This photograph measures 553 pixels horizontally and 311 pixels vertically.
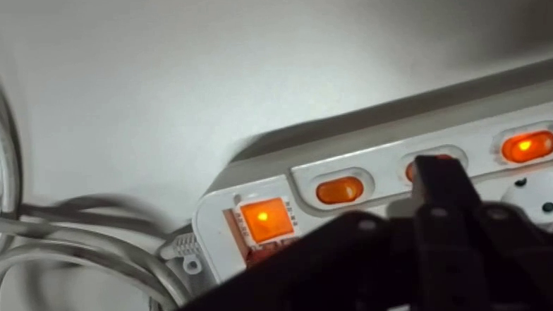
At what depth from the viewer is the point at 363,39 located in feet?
0.781

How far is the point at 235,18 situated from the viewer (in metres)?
0.250

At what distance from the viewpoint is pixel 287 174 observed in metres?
0.235

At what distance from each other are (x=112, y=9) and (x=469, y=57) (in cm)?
17.4

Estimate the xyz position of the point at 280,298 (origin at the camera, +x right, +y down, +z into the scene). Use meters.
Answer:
(0.001, 0.026, 0.097)

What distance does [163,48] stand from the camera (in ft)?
0.868

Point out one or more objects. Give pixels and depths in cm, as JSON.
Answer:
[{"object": "square switch", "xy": [267, 221], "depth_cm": 24.7}]

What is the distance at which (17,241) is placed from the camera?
13.03 inches

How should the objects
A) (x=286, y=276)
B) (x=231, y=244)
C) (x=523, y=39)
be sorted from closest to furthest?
1. (x=286, y=276)
2. (x=523, y=39)
3. (x=231, y=244)

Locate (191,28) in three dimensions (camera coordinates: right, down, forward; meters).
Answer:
(-0.041, -0.062, 0.257)

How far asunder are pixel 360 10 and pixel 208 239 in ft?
0.426

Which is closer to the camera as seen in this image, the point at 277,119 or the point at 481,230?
the point at 481,230

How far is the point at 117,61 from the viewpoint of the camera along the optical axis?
27.4 centimetres

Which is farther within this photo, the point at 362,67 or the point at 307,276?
the point at 362,67

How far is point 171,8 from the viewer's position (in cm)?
25.5

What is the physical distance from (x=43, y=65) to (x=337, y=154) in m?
0.164

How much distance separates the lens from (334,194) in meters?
0.234

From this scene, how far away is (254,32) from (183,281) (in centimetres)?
14.6
